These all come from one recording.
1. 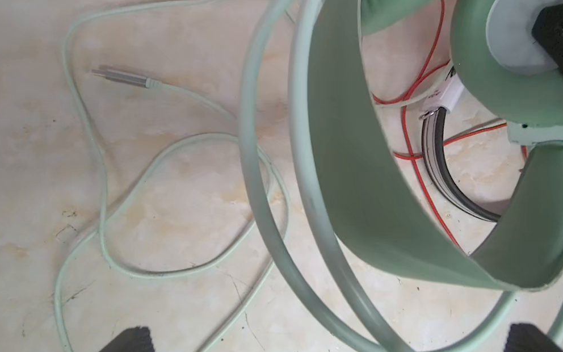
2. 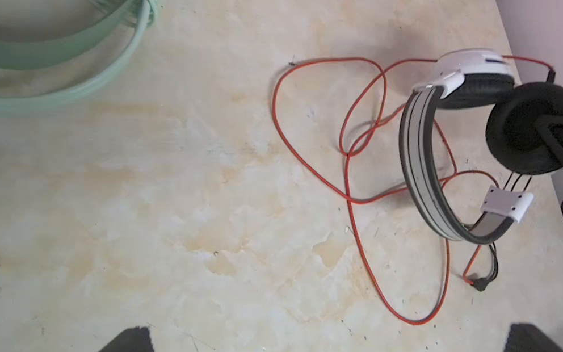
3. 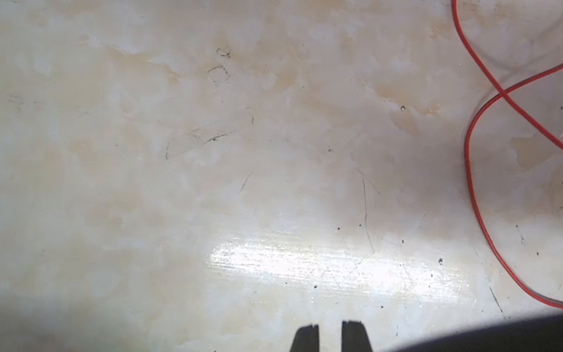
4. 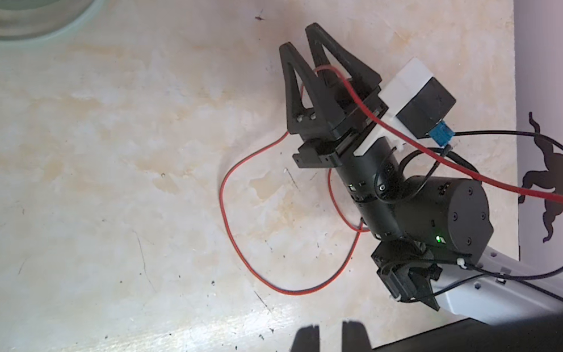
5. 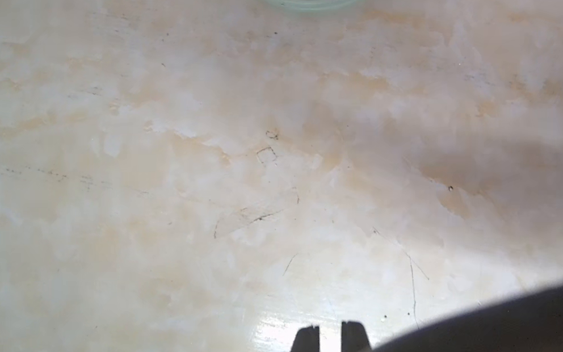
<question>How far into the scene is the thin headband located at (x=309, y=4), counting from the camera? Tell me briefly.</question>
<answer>Roughly 0.275 meters from the viewpoint.</answer>
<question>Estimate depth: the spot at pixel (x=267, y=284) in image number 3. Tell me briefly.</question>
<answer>Maybe 0.315 meters.</answer>
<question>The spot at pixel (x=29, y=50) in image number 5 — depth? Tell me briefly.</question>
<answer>0.310 meters.</answer>
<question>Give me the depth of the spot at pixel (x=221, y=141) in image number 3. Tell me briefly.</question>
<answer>Looks like 0.292 meters.</answer>
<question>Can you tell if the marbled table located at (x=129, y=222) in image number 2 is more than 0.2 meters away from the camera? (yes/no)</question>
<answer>Yes</answer>
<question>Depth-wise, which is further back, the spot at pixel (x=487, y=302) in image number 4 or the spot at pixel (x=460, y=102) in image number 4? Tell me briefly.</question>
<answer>The spot at pixel (x=460, y=102) in image number 4.</answer>
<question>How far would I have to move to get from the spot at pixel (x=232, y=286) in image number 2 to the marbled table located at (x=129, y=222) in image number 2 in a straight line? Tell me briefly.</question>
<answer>~0.095 meters</answer>
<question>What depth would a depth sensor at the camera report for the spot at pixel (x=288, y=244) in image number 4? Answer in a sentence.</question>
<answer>I'd say 0.491 meters.</answer>
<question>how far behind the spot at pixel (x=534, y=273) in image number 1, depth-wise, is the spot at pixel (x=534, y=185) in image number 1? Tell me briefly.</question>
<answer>About 0.031 meters.</answer>
